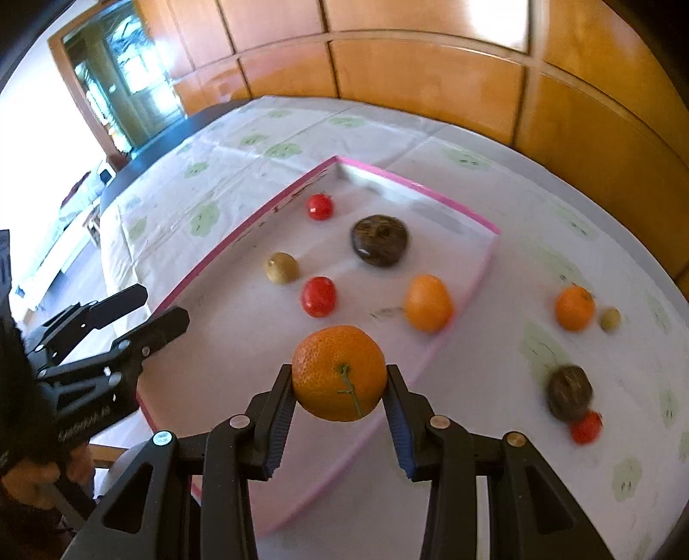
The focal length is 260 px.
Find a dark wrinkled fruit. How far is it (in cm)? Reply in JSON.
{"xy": [379, 240], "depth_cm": 19.7}
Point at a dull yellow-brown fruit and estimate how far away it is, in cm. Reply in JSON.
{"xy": [282, 267], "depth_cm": 19.9}
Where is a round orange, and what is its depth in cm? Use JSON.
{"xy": [340, 373], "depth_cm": 9.4}
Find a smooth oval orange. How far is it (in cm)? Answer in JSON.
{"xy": [429, 303], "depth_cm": 16.2}
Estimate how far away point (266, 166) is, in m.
0.328
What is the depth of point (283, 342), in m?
0.194
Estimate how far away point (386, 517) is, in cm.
12.8
